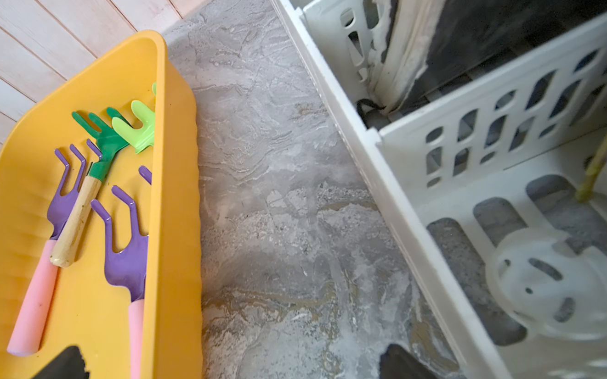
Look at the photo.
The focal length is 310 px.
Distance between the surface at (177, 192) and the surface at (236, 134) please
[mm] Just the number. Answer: 88
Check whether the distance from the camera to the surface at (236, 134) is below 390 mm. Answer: Yes
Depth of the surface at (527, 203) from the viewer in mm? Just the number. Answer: 176
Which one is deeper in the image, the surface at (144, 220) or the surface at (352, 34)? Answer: surface at (144, 220)
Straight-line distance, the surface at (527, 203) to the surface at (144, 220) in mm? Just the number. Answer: 268
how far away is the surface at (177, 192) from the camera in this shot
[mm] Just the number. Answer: 199
